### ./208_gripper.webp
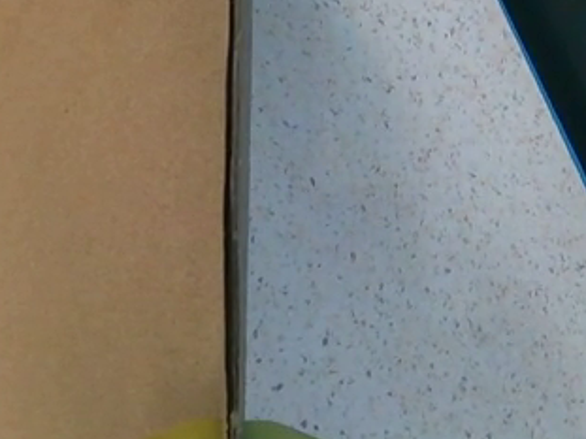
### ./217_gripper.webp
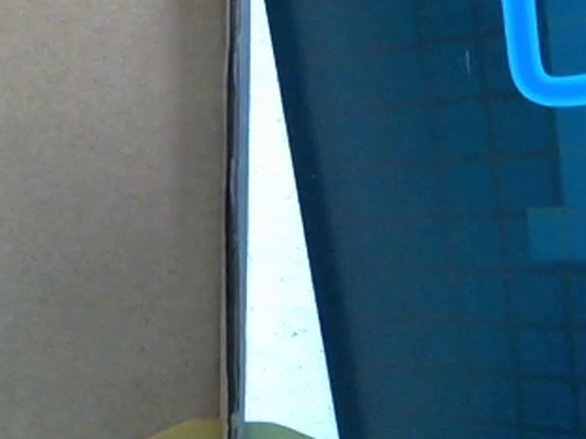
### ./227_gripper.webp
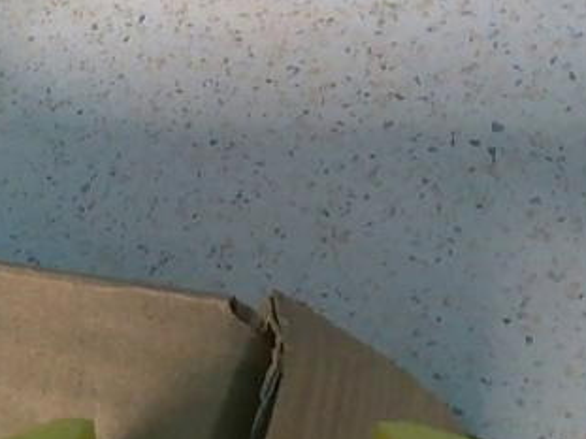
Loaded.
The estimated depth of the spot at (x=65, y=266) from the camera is 30.8 cm.
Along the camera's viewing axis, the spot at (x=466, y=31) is 27.5 cm out.
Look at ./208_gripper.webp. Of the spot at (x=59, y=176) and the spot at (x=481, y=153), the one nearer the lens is the spot at (x=59, y=176).
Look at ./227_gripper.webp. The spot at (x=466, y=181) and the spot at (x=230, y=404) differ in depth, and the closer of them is the spot at (x=230, y=404).
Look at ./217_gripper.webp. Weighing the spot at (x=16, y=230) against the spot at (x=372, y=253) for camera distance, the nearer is the spot at (x=16, y=230).
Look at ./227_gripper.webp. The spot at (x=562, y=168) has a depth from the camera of 24.9 cm.
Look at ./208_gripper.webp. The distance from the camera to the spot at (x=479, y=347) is 38.8 cm.
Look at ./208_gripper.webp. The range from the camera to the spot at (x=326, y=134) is 34.9 cm.
